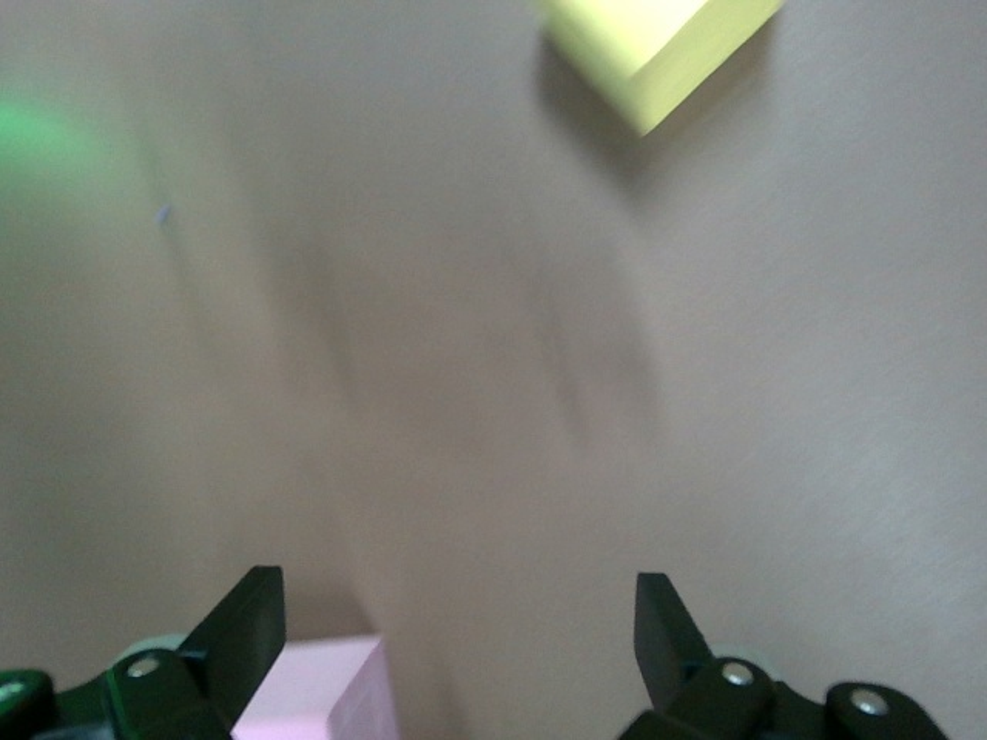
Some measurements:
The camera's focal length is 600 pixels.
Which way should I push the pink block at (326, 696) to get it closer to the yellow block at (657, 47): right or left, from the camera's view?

right

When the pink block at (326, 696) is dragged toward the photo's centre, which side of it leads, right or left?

right

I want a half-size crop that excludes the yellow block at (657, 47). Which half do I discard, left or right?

right

